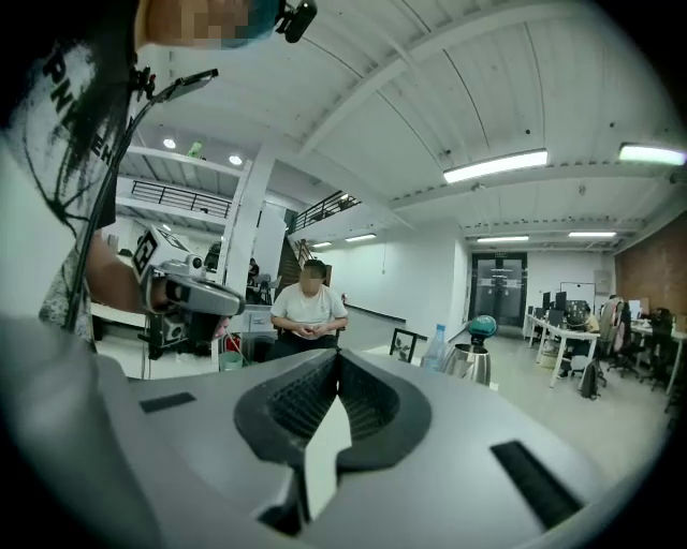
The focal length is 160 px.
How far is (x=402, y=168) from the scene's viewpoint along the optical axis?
2.136 metres

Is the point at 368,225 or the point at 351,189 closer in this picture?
the point at 351,189

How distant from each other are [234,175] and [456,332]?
5313mm

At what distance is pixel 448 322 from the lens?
9.988 feet

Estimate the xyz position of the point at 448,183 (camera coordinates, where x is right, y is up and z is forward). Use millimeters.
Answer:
(1745, 1426, 2185)

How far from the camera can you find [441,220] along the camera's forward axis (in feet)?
11.232

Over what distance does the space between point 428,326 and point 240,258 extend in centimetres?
382.7

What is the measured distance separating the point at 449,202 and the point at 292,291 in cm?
321.4

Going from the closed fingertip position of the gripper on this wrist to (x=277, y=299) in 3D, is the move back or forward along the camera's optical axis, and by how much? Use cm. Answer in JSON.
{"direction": "forward", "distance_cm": 129.4}

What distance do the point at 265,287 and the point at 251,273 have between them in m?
1.922

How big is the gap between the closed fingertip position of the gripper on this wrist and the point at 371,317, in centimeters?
477.0

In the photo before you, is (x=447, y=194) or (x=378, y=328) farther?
(x=378, y=328)

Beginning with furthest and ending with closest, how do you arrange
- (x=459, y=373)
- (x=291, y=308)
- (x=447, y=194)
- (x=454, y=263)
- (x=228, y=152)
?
(x=228, y=152)
(x=454, y=263)
(x=447, y=194)
(x=291, y=308)
(x=459, y=373)

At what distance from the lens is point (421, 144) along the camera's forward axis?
1591 millimetres

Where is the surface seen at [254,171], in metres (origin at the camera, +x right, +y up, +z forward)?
(-0.993, 1.145, 1.553)

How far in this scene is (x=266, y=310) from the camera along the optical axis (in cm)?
209.2

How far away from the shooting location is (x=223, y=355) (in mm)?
1186

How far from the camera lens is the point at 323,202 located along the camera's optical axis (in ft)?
18.307

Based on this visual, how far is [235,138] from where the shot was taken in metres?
1.489

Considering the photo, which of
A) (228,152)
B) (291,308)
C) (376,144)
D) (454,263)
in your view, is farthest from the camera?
(228,152)

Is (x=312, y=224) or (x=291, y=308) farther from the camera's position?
(x=312, y=224)

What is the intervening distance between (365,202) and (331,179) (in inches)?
33.80

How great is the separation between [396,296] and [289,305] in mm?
3418

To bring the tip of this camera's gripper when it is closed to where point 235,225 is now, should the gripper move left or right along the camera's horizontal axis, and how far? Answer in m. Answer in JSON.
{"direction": "left", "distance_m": 1.100}

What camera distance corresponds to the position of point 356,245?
5.616 m

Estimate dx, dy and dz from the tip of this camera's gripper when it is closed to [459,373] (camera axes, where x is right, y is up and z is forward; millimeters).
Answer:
(283, -188, 184)

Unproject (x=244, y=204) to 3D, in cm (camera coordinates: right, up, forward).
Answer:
(-104.3, 71.3, 151.1)
